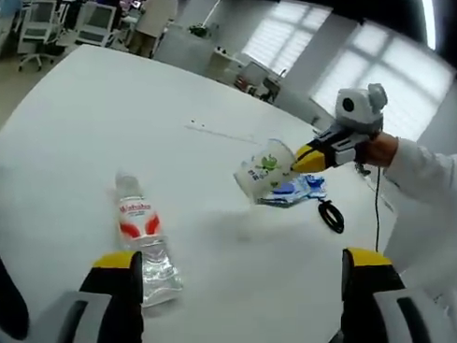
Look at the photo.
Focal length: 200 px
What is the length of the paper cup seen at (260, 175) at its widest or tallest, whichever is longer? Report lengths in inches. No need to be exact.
Approx. 3 inches
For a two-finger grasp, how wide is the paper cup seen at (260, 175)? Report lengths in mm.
Approx. 56 millimeters
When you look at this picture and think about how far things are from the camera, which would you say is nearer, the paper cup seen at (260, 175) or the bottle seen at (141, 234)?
The bottle
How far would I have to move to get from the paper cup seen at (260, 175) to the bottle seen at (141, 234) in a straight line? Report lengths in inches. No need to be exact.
Approx. 7 inches
